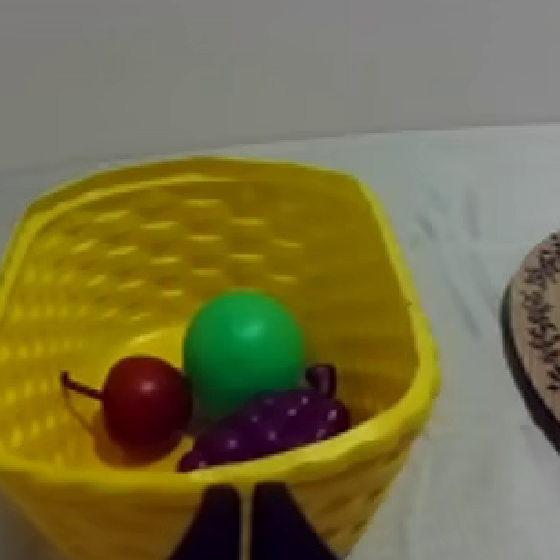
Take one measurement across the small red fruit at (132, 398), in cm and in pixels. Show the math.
True span ≈ 4.8 cm
Endpoints: (104, 422), (172, 365)
Apparent span = √((172 − 104)² + (422 − 365)²) = 89 px
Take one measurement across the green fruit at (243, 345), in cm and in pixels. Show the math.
True span ≈ 6.4 cm
Endpoints: (185, 371), (296, 323)
Apparent span = √((296 − 185)² + (371 − 323)²) = 121 px
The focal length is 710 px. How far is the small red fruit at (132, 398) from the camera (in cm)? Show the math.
Depth = focal length × true span / apparent span = 710 × 4.8 / 89 = 38.3 cm
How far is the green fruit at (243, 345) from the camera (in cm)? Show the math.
Depth = focal length × true span / apparent span = 710 × 6.4 / 121 = 37.6 cm
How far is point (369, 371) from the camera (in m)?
0.35
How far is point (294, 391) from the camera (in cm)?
34.3
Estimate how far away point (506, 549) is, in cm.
30.6
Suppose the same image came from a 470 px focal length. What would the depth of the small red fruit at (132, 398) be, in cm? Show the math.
Depth = focal length × true span / apparent span = 470 × 4.8 / 89 = 25.3 cm
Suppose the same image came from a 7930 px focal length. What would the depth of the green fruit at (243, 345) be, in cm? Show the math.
Depth = focal length × true span / apparent span = 7930 × 6.4 / 121 = 419.4 cm
